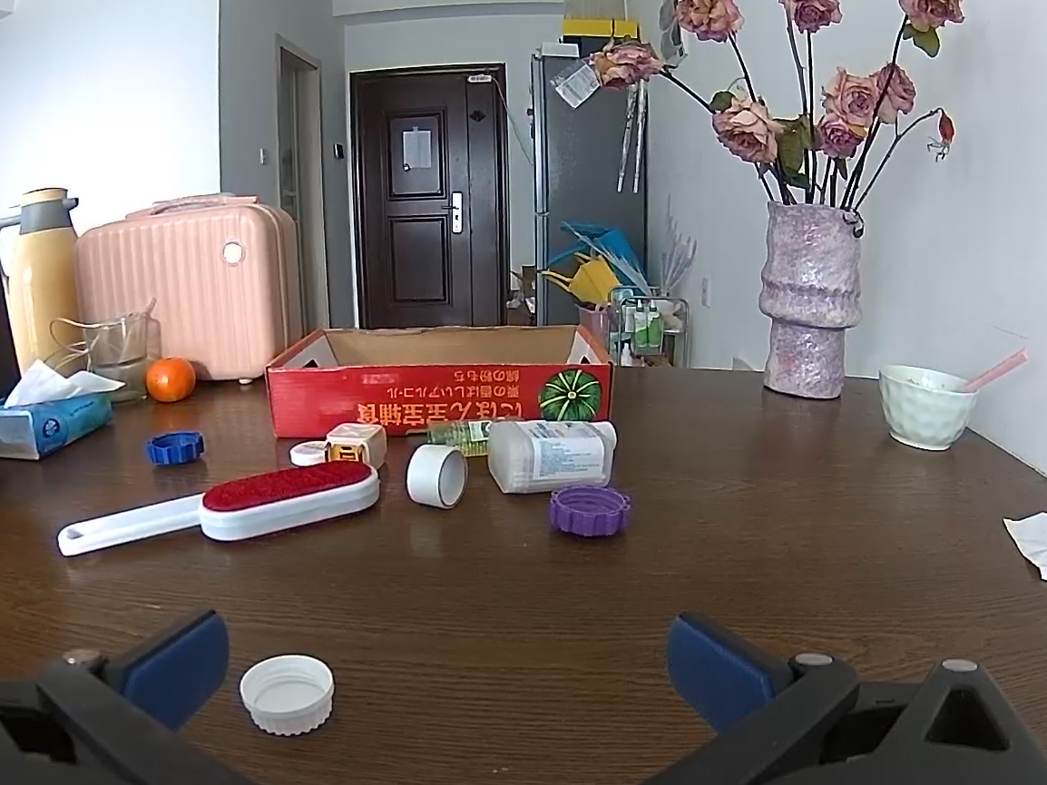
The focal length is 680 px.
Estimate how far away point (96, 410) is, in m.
0.692
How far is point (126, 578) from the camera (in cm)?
39.5
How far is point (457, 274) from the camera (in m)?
5.001
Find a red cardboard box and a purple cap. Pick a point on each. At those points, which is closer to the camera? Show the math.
Red cardboard box: at (405, 380), depth ≈ 62.3 cm
Purple cap: at (591, 512), depth ≈ 43.0 cm
Depths: 43.0 < 62.3
Closer to the camera: purple cap
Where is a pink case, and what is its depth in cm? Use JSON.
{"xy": [219, 269], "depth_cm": 81.2}
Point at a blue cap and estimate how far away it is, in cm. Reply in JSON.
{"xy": [173, 446], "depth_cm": 58.2}
